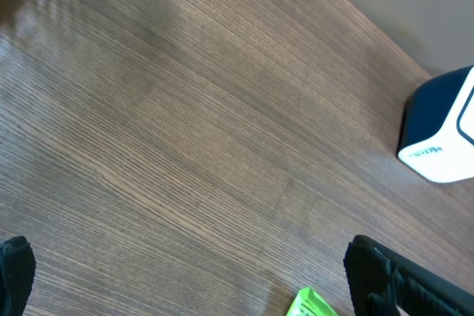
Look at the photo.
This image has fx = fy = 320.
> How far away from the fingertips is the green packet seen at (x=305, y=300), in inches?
9.0 inches
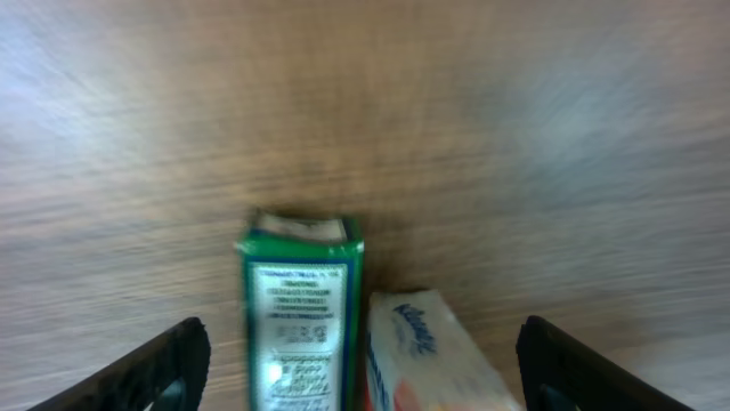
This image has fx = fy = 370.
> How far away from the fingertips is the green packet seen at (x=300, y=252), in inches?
1.1 inches
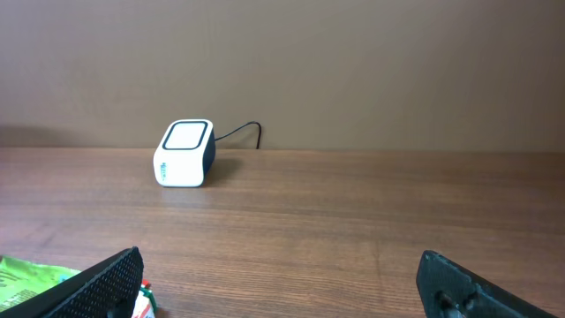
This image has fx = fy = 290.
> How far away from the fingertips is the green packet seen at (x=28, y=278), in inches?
13.7 inches
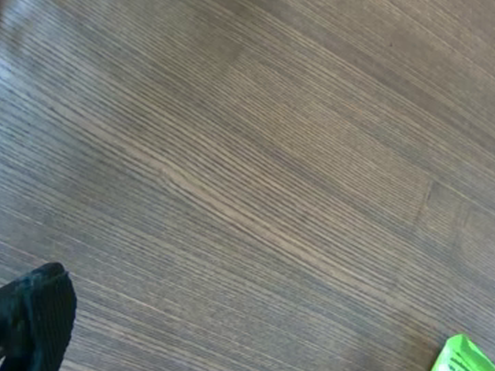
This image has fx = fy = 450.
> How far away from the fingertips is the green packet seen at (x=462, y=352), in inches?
9.0 inches
